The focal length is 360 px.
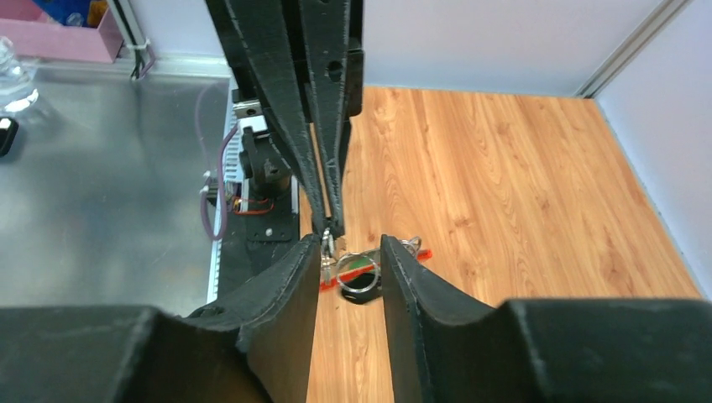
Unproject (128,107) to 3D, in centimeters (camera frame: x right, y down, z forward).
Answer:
(-40.4, -16.5, 64.3)

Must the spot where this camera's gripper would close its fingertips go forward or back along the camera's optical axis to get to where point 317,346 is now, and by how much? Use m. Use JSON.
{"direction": "forward", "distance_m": 0.350}

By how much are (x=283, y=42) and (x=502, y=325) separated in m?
0.15

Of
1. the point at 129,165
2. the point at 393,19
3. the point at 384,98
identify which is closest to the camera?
the point at 129,165

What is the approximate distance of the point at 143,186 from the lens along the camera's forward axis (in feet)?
1.88

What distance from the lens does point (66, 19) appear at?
609 millimetres

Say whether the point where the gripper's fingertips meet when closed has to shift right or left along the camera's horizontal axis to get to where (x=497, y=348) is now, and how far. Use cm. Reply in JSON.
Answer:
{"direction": "right", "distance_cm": 2.0}

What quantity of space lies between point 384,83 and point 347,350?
0.58 m

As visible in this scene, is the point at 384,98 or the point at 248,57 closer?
the point at 248,57

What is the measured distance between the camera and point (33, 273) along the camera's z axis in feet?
1.59

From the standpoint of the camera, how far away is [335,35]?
156 millimetres

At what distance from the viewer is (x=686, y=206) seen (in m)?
0.68

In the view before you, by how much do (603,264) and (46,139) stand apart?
97.6 cm

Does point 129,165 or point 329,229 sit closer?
point 329,229

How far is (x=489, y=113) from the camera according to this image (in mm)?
780

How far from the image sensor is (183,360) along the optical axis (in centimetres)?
3.6

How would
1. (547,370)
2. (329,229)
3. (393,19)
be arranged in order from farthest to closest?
(393,19) > (329,229) > (547,370)

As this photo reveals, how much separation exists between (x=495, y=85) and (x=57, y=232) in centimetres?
90.2

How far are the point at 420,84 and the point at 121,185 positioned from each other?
2.099 ft

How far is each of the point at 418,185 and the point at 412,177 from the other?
0.064ft

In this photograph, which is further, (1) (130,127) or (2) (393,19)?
(2) (393,19)

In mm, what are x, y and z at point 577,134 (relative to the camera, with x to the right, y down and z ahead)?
(498, -143, 792)

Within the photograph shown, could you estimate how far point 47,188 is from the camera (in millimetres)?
547

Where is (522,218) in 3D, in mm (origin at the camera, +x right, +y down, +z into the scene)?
(312, 35, 658)

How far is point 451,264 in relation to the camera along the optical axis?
0.59 m

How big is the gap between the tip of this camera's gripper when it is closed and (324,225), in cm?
3.6

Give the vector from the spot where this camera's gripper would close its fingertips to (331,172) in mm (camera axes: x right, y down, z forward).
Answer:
(-5, -31, 29)
